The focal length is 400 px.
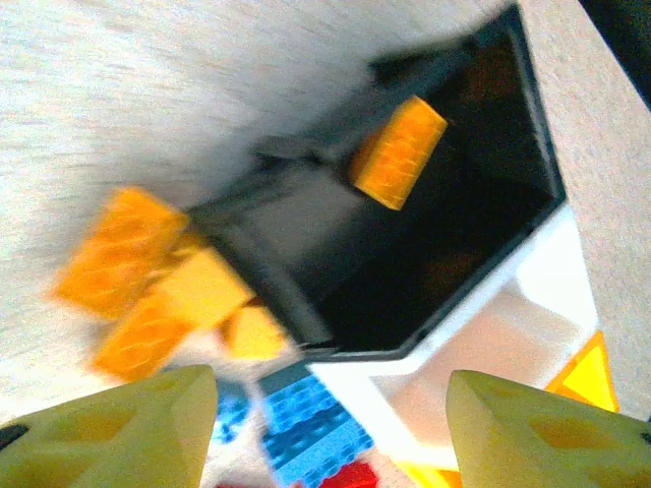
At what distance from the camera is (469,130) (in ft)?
0.816

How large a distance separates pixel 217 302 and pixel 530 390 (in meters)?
0.160

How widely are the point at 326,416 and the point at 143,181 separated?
19.1 centimetres

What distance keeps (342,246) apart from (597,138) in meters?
0.273

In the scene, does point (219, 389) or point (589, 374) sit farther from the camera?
point (589, 374)

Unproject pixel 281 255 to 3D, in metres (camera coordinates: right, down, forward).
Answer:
(-0.027, 0.008, 0.247)

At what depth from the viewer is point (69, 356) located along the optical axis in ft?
0.691

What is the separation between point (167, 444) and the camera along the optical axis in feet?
0.222

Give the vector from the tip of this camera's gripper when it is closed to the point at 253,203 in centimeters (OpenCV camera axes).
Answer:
(-3.1, -5.1, 7.2)

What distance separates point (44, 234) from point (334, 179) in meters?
0.158

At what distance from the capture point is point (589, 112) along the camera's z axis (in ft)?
1.124

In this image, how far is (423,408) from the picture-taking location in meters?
0.302

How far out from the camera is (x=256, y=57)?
212mm

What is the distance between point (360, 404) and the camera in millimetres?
256

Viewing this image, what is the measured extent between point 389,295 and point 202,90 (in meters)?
0.155

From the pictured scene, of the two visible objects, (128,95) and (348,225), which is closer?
(128,95)

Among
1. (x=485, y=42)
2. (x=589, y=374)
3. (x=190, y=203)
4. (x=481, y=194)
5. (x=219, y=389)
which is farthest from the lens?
(x=589, y=374)

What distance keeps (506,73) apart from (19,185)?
0.798ft

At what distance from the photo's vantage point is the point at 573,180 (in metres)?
0.357

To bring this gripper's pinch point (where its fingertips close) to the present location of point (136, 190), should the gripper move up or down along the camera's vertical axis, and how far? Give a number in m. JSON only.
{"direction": "up", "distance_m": 0.059}

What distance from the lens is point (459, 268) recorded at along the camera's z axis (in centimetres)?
22.9

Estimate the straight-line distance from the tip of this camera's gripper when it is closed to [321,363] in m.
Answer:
0.149

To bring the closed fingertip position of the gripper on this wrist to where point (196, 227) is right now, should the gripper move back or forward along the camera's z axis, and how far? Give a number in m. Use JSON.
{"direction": "forward", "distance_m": 0.096}

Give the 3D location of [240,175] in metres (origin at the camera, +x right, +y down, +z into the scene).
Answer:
(-0.048, -0.039, 0.225)

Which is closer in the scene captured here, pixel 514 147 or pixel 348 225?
pixel 514 147

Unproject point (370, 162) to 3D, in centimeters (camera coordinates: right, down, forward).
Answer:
(2.7, -4.8, 23.3)

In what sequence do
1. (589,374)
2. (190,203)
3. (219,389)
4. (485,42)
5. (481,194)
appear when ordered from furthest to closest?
1. (589,374)
2. (481,194)
3. (219,389)
4. (190,203)
5. (485,42)
